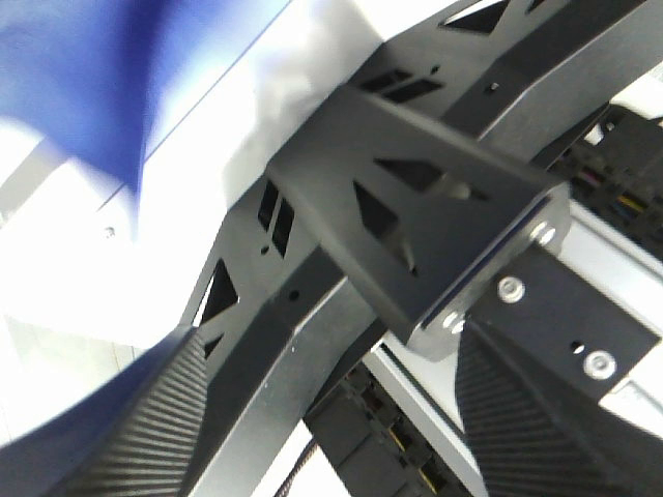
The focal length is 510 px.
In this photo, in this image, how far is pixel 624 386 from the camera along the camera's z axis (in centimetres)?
18.9

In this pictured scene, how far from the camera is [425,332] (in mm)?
202

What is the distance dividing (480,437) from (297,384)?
0.663ft

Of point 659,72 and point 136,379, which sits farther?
point 659,72

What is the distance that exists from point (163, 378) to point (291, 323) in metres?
0.188

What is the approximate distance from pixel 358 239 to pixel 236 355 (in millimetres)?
99

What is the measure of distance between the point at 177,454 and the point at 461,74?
25.6 cm

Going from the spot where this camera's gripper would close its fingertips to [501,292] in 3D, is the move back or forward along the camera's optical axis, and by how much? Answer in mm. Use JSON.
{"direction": "forward", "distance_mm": 82}

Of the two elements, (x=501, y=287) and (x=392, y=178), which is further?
(x=392, y=178)

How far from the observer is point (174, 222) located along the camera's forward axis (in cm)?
38.0

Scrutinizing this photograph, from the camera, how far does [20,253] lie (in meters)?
0.336

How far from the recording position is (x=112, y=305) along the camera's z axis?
403mm

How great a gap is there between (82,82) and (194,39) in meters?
0.069

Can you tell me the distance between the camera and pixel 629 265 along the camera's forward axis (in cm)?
29.3

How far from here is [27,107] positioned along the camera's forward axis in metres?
0.288

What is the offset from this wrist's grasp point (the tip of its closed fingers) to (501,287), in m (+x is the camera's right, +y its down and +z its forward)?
(0.068, -0.007, 0.083)

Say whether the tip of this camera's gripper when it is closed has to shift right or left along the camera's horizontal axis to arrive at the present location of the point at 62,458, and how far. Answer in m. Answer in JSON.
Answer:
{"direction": "left", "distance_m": 0.035}

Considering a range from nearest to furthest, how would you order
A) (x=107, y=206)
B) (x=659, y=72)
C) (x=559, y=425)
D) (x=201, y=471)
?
(x=559, y=425), (x=201, y=471), (x=659, y=72), (x=107, y=206)

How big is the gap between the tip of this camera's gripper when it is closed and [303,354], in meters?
0.173

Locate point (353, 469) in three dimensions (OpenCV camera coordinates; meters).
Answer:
(0.014, 0.145, 0.307)

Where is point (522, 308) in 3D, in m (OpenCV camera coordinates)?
(0.076, 0.032, 0.203)

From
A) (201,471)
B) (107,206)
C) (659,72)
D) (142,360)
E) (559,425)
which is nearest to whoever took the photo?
(559,425)

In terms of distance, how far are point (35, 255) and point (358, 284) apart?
23.1 cm

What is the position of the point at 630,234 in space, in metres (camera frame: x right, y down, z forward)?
(0.207, 0.006, 0.355)

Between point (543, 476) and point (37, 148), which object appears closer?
point (543, 476)

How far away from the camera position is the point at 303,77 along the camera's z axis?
36.1 cm

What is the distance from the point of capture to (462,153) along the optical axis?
23.7cm
